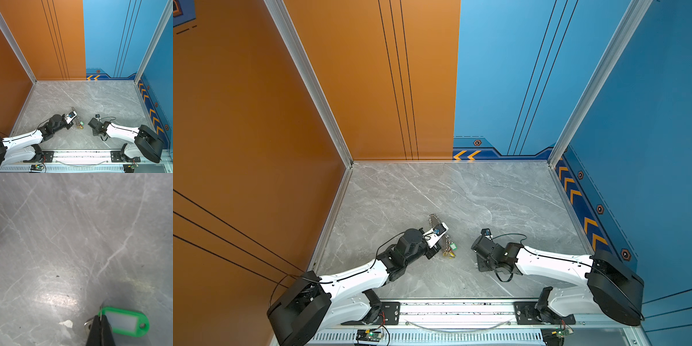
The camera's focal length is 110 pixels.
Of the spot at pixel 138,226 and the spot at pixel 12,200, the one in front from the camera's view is the spot at pixel 138,226.
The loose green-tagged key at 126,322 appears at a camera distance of 95 mm.
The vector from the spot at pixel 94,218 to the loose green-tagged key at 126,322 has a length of 95 mm.
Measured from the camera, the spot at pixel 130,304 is 95 mm away.
